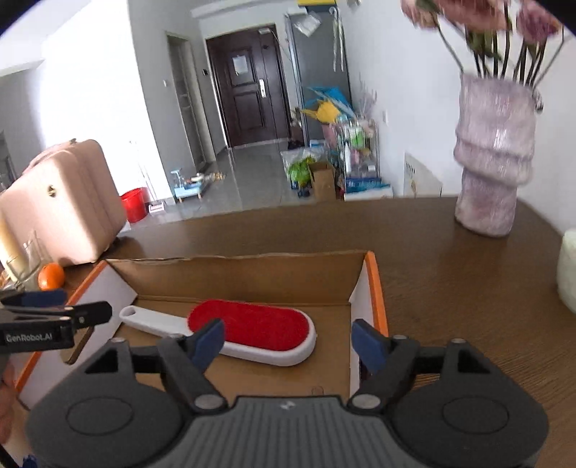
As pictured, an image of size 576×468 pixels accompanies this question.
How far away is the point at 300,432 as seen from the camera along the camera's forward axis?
0.151 ft

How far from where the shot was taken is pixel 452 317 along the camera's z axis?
0.237m

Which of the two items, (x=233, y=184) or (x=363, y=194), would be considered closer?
(x=363, y=194)

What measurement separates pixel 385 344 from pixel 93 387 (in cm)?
9.8

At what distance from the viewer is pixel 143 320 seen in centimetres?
26.6

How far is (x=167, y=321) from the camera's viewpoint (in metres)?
0.262

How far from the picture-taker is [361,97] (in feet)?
6.327

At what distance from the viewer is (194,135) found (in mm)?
3277

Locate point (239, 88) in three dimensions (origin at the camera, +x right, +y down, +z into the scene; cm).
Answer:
(-83.6, -288.1, 376.1)

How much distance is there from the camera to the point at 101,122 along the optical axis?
2.021 m

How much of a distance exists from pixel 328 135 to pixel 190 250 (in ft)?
7.531

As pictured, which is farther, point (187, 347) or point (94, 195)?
point (94, 195)

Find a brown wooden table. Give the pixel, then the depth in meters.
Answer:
(449, 259), 0.307 meters

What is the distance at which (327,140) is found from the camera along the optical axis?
235.1 cm

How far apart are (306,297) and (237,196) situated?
251.2cm

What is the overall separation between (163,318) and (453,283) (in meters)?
0.334

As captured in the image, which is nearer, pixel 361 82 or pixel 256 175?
pixel 361 82

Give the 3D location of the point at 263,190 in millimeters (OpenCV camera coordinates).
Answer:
(-262, -708, 2650)
